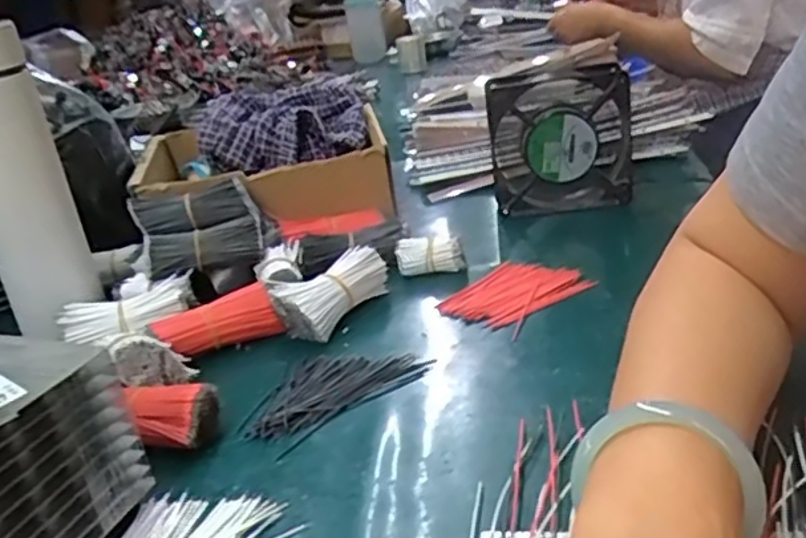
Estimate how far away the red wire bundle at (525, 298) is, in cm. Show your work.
Edges: (436, 307), (595, 282)
Real span: about 11.6 cm
Apparent span = sqrt((595 - 436)^2 + (307 - 282)^2) = 161 px
Focal length: about 750 px
Distance from the camera = focal length * real span / apparent span = 750 * 11.6 / 161 = 54.0 cm
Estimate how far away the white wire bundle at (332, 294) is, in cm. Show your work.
Edges: (274, 309), (387, 269)
Real span: about 8.6 cm
Apparent span = sqrt((387 - 274)^2 + (309 - 269)^2) = 120 px
Distance from the camera = focal length * real span / apparent span = 750 * 8.6 / 120 = 53.8 cm
